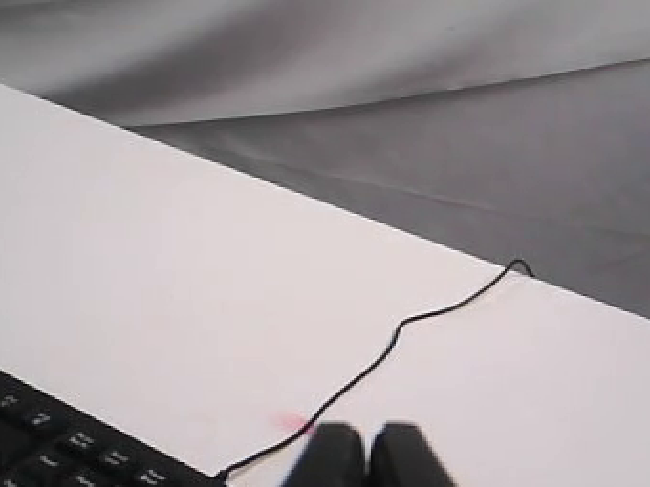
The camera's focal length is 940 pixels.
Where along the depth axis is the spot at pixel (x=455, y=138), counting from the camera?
The spot at pixel (x=455, y=138) sits 124.4 centimetres from the camera.
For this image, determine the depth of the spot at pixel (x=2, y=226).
The distance from the camera to the spot at pixel (x=2, y=226) is 63.4 centimetres.
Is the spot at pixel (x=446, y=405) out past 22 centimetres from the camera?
yep
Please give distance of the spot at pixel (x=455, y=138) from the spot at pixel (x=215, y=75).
The distance separating the spot at pixel (x=455, y=138) and the spot at pixel (x=215, y=75) is roughly 36.8 centimetres.
